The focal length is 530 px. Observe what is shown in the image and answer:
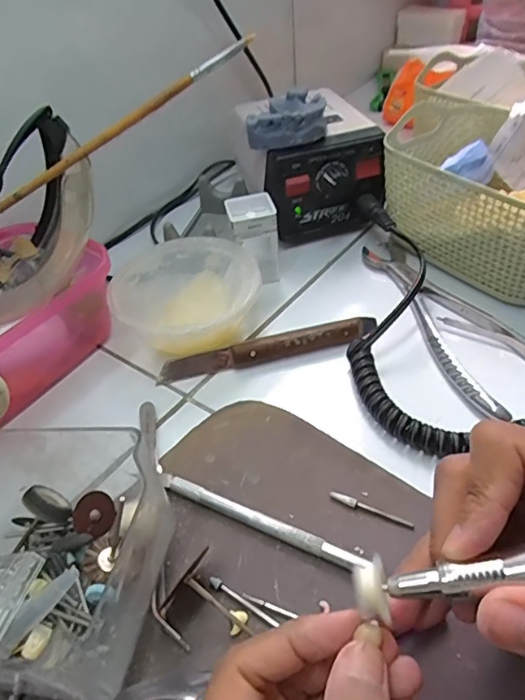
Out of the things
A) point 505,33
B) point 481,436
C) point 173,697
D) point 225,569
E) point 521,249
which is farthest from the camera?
point 505,33

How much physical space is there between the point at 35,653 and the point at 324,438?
0.173 metres

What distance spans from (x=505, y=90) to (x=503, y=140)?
0.075 meters

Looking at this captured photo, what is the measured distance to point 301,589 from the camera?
247 millimetres

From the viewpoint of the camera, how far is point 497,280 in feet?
1.208

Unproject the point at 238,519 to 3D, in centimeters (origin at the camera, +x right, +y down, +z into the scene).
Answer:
(-1.2, 8.7, 27.2)

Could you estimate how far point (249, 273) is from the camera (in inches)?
14.55

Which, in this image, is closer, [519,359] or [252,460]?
[252,460]

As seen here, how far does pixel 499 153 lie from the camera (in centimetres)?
43.6

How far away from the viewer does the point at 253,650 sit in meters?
0.178

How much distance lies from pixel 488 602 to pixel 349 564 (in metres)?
0.095

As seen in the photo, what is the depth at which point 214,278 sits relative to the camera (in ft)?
1.298

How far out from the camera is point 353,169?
42.6 centimetres

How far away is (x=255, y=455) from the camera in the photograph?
0.996 ft

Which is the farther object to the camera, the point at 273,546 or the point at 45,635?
the point at 273,546

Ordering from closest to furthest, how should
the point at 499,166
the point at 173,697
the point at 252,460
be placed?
the point at 173,697
the point at 252,460
the point at 499,166

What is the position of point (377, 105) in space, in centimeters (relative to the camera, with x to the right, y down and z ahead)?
(14.3, -30.4, 66.2)

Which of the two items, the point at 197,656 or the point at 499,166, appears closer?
the point at 197,656

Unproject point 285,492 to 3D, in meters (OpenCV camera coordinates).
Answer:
(0.012, 0.076, 0.284)

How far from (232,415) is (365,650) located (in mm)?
171

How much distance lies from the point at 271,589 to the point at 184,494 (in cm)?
6.8

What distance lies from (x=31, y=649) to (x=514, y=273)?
0.346 metres

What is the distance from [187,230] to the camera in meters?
0.506
